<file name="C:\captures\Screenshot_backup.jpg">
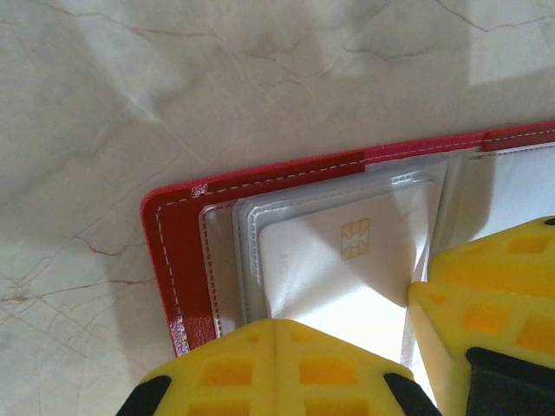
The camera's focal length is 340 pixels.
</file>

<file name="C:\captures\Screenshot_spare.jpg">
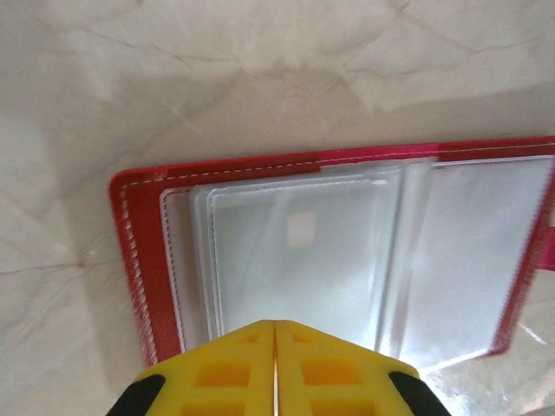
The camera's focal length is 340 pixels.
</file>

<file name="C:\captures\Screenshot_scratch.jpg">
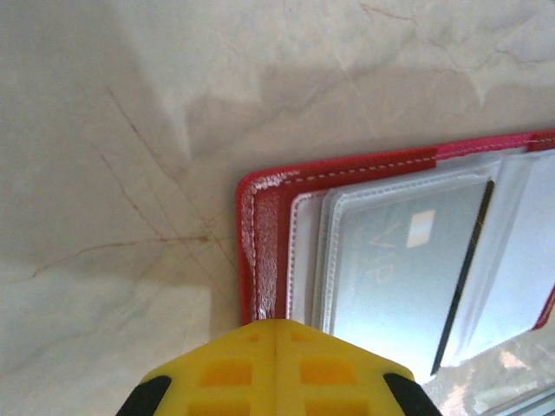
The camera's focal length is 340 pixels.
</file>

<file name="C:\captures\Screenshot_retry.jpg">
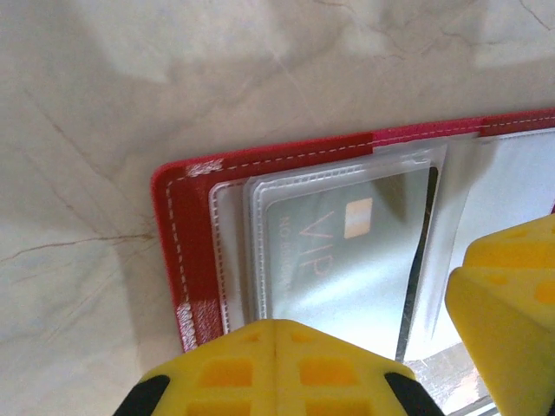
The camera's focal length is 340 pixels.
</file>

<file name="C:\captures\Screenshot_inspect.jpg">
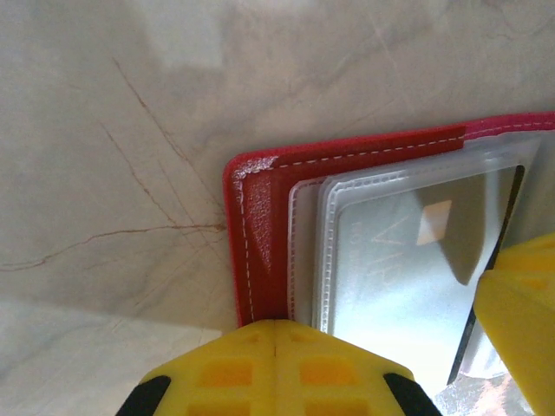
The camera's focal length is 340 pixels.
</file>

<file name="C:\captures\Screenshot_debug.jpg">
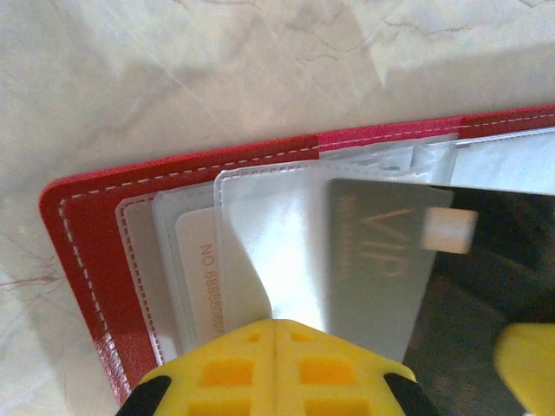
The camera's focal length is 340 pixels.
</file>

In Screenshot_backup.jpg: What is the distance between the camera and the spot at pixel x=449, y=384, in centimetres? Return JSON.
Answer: {"answer_cm": 7.9}
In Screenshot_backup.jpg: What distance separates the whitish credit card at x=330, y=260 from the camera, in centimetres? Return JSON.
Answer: {"answer_cm": 9.3}
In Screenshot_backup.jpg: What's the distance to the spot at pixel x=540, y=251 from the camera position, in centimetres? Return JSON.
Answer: {"answer_cm": 9.6}
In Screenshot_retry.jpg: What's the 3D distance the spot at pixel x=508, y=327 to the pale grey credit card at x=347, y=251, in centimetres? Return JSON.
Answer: {"answer_cm": 4.4}
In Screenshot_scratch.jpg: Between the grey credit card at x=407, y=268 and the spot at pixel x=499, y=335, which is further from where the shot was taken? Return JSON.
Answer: {"answer": "spot at pixel x=499, y=335"}
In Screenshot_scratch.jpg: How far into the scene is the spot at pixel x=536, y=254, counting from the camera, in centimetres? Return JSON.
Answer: {"answer_cm": 13.9}
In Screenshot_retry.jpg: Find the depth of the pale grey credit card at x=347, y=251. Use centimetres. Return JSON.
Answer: {"answer_cm": 10.4}
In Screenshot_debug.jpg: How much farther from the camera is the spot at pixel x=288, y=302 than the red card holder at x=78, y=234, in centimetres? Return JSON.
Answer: {"answer_cm": 2.3}
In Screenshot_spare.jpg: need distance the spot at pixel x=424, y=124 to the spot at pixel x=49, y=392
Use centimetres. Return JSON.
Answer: {"answer_cm": 14.9}
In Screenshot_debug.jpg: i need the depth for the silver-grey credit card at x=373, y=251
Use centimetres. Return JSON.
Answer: {"answer_cm": 9.2}
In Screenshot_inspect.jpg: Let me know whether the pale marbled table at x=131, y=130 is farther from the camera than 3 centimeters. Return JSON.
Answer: {"answer": true}
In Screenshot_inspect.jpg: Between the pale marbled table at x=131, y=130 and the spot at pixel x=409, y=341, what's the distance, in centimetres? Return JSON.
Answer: {"answer_cm": 10.3}
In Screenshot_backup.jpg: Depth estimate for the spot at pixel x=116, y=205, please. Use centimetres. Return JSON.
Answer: {"answer_cm": 7.5}
